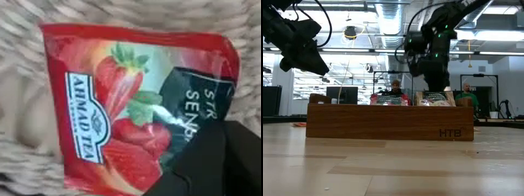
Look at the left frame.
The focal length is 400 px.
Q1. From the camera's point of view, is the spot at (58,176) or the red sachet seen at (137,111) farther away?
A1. The spot at (58,176) is deeper.

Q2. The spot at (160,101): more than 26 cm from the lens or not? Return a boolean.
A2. false

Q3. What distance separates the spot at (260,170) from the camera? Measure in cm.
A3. It's roughly 7.4 cm from the lens.

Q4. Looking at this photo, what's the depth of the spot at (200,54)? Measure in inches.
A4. 4.2 in or so.

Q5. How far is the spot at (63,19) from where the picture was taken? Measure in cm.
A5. Roughly 16.6 cm from the viewpoint.

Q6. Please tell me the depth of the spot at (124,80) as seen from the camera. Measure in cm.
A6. Maybe 12.0 cm.

